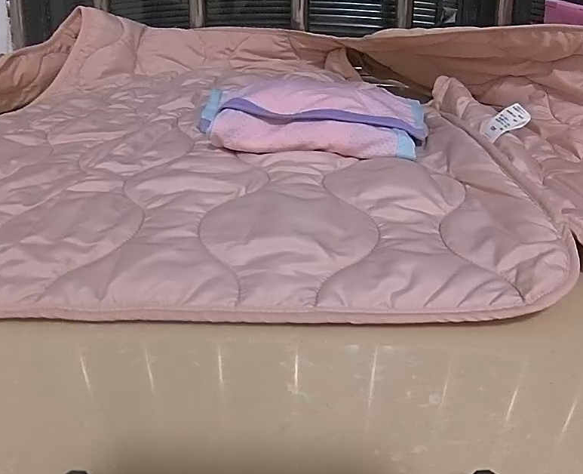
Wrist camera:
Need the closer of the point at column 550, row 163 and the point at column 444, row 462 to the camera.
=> The point at column 444, row 462
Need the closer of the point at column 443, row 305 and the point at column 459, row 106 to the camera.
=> The point at column 443, row 305
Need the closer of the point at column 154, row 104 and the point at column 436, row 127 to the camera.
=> The point at column 436, row 127
